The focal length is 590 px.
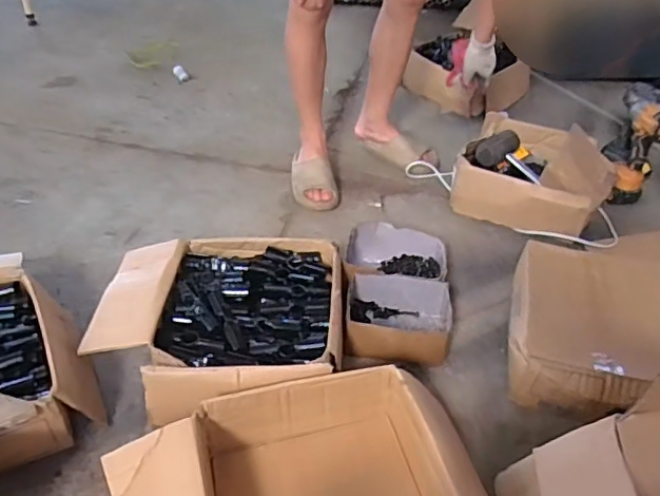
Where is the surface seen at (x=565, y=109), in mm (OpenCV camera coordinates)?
(863, -508, 2150)

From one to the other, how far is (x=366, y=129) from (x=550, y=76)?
94.3cm

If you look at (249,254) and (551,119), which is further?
(551,119)

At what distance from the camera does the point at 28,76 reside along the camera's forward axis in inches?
82.09

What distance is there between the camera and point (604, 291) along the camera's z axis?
1098 mm

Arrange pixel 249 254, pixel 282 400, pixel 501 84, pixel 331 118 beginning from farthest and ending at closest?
pixel 501 84
pixel 331 118
pixel 249 254
pixel 282 400

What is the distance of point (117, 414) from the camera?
3.262 feet

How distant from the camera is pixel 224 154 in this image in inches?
65.90

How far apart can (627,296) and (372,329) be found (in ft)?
1.570

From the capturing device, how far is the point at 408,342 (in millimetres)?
1078

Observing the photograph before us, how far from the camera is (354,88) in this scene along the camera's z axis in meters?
2.096

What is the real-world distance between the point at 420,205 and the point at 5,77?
1.566 metres

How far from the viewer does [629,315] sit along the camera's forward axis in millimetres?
1060

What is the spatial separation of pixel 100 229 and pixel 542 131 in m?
1.175

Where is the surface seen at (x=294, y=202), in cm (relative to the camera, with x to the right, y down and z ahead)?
(-8.9, -11.6, 148.4)

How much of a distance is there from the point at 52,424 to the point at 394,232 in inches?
29.53

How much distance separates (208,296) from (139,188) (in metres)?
0.602

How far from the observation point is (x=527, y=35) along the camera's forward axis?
2206 mm

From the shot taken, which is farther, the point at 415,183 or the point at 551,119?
the point at 551,119

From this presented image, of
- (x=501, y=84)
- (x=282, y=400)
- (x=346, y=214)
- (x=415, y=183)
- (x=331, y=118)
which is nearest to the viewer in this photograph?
(x=282, y=400)

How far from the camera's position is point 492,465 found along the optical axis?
941mm

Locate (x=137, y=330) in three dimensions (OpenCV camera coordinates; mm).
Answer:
(-317, 136, 967)

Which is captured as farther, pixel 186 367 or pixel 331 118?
pixel 331 118
